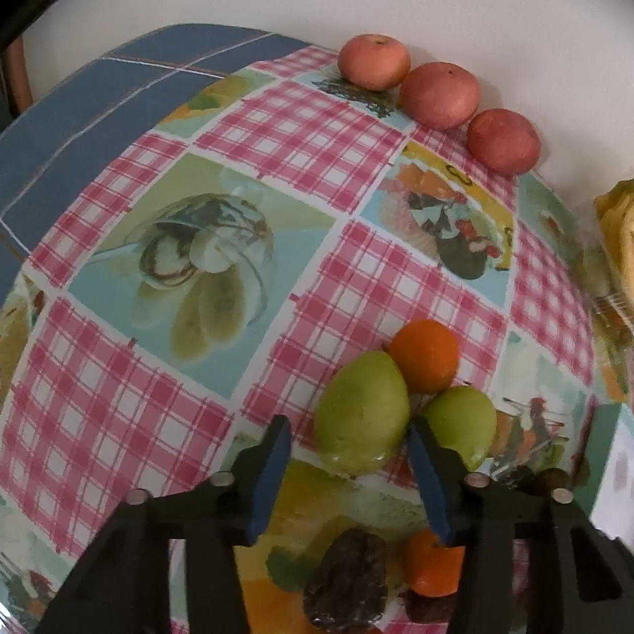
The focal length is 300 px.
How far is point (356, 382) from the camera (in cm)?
11.7
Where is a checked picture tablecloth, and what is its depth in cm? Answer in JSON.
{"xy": [146, 390], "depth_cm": 11.6}
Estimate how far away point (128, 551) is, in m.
0.043
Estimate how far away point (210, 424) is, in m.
0.122
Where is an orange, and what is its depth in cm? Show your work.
Pixel: (424, 356)
Edge pixels: (410, 321), (447, 387)
Apparent size = sqrt((447 - 410)**2 + (387 - 321)**2) = 76 px
True size ~ 3.6 cm
Distance from the camera = focal length * true size / apparent size = 300 * 3.6 / 76 = 14.2 cm
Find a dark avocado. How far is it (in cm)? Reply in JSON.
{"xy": [348, 581], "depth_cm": 10.0}
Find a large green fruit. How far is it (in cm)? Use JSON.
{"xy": [363, 412], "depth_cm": 11.1}
